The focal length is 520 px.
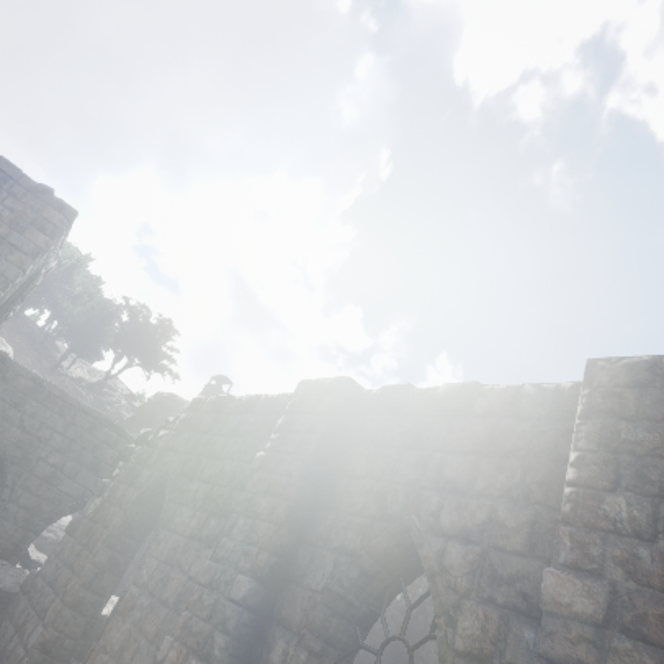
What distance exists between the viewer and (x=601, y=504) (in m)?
4.56

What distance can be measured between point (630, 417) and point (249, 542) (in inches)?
200

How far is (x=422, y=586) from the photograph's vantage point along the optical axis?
2923 cm

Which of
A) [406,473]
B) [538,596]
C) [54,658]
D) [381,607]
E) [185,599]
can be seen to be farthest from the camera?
[54,658]

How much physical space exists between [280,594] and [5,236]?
1345 centimetres

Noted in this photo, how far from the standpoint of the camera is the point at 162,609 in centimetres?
862

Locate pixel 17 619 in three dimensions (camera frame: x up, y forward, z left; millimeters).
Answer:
(-6127, 12014, 6846)

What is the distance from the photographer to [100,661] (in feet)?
29.3

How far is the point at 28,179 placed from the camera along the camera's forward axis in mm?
15540

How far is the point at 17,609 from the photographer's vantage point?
12342mm

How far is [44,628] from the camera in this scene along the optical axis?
35.6ft

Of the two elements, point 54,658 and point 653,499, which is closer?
point 653,499

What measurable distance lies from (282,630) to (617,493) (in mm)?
4257

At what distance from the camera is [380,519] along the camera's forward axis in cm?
663

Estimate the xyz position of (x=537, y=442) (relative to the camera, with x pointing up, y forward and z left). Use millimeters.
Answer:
(-1120, 5739, -2147)

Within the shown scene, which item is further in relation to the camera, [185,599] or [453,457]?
[185,599]

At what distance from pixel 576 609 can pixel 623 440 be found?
4.62ft

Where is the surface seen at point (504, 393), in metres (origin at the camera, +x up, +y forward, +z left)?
(-0.69, 6.42, -2.05)

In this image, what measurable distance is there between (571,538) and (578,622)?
596 mm

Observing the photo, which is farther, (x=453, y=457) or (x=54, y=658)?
(x=54, y=658)

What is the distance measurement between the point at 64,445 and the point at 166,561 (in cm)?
853

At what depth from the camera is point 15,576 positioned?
1362 centimetres

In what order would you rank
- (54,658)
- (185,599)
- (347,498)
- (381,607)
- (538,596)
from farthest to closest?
(54,658), (185,599), (347,498), (381,607), (538,596)
